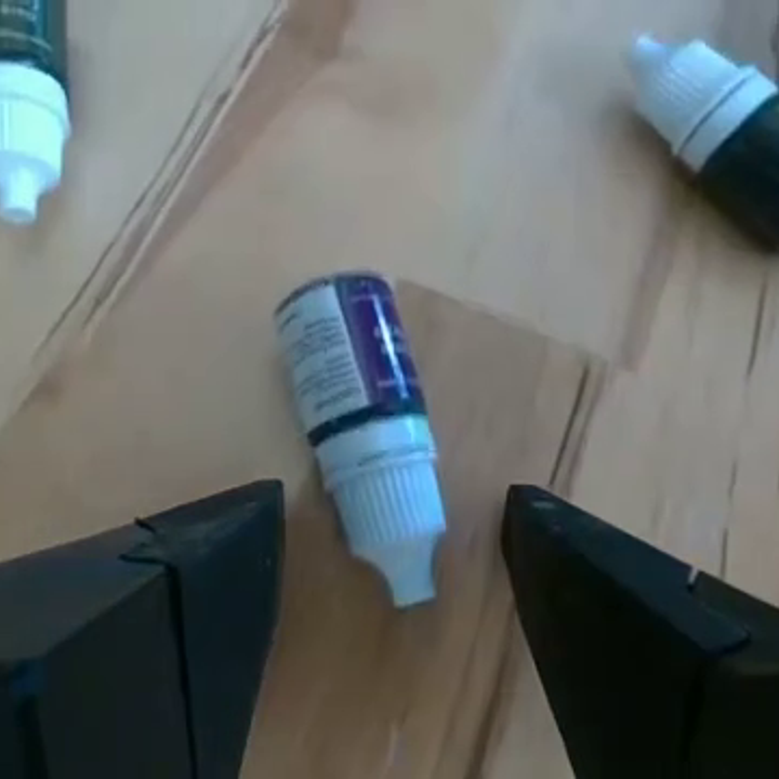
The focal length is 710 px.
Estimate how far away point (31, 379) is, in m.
0.117
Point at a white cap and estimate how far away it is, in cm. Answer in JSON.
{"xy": [14, 104], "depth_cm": 11.8}
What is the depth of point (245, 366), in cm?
11.7
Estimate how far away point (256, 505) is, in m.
0.095
